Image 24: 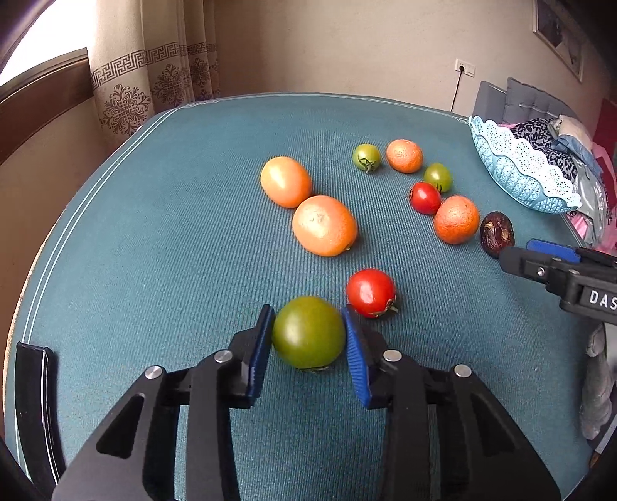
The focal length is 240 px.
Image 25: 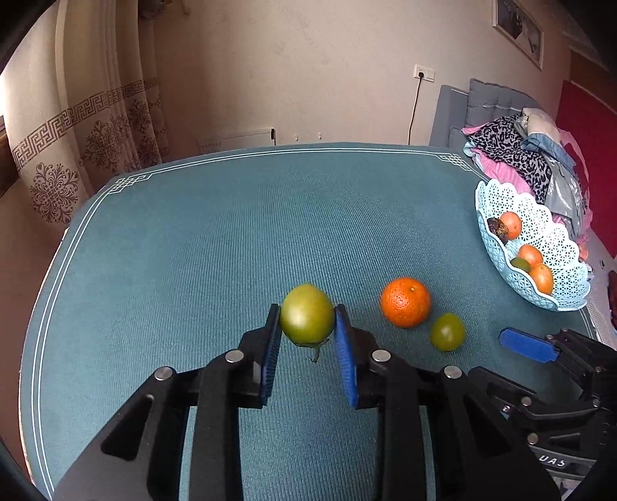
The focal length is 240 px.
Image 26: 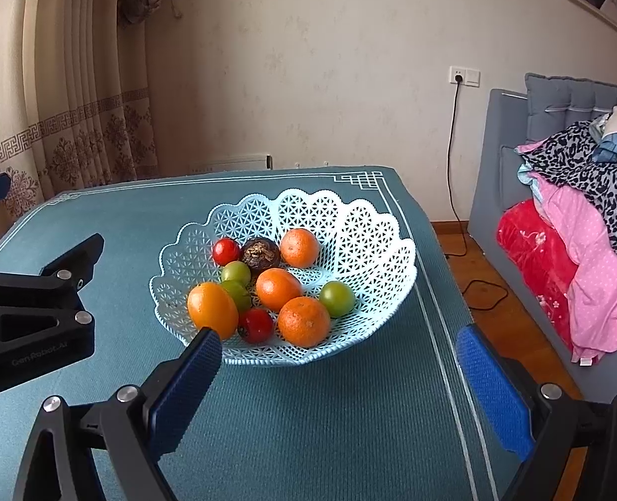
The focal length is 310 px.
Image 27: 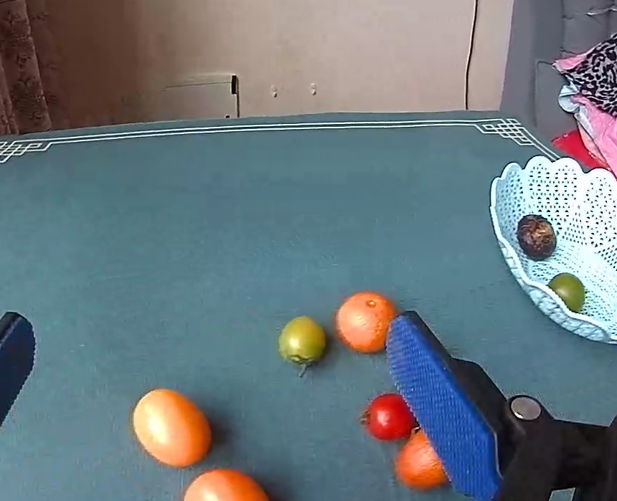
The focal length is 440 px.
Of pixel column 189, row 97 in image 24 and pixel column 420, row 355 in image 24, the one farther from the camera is pixel column 189, row 97 in image 24.
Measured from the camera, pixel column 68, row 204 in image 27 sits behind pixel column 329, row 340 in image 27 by 3 inches.
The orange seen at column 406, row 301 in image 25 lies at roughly 6 inches from the camera.
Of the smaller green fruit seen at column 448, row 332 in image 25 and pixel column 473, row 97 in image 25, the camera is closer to the smaller green fruit seen at column 448, row 332 in image 25.
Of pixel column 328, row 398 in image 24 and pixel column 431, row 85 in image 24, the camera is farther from pixel column 431, row 85 in image 24.
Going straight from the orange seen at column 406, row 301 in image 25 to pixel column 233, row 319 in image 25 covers 5 inches.
